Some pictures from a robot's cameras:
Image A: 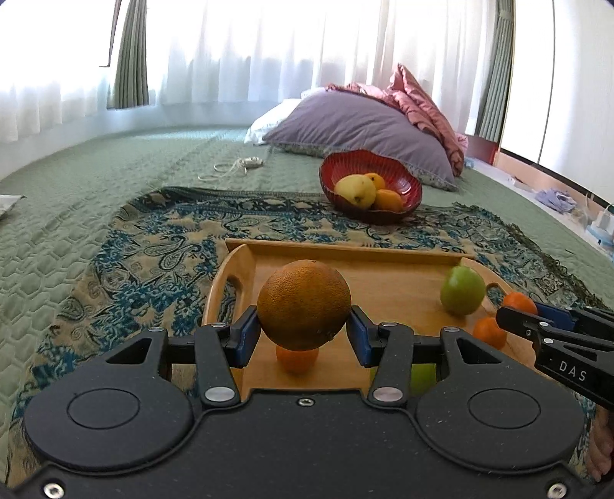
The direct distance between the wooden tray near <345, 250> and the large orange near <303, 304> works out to 10.1 inches.
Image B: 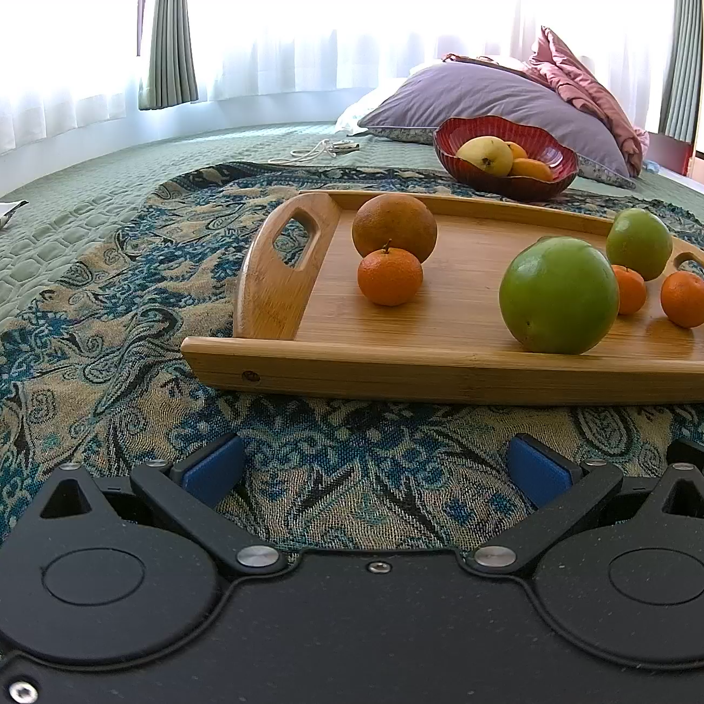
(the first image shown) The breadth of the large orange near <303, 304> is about 1.6 inches.
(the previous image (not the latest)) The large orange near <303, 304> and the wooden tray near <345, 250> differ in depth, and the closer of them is the large orange.
